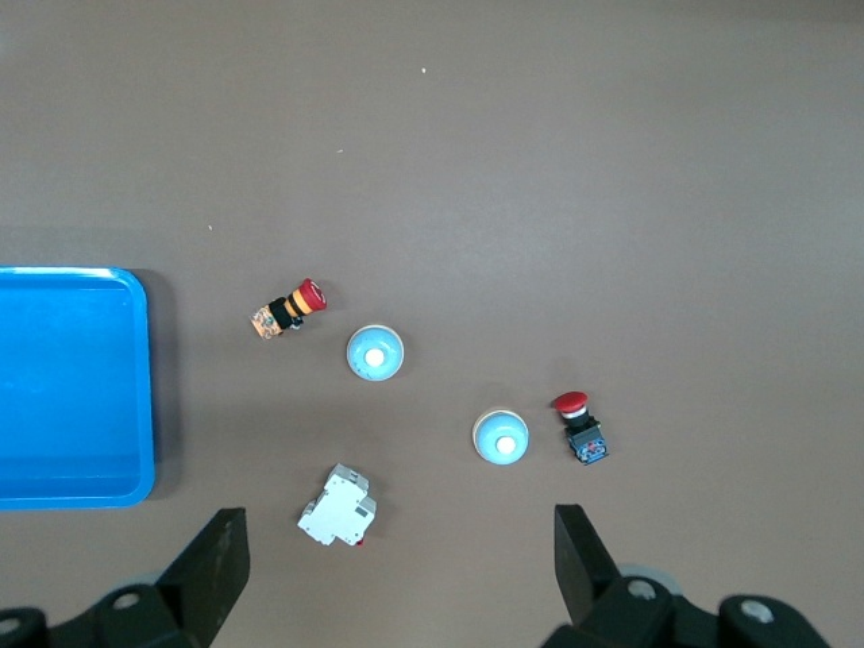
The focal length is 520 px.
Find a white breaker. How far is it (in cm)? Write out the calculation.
Location: (340, 513)
Endpoints: (321, 541), (364, 477)
Span in pixels = √((364 − 321)² + (541 − 477)²) = 77 px
Real span ≈ 8.2 cm
Distance from the camera = focal length × real span / span in pixels = 520 × 8.2 / 77 = 55.4 cm
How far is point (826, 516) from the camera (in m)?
0.643
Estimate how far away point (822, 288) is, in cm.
61.6
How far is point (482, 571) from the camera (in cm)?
62.9
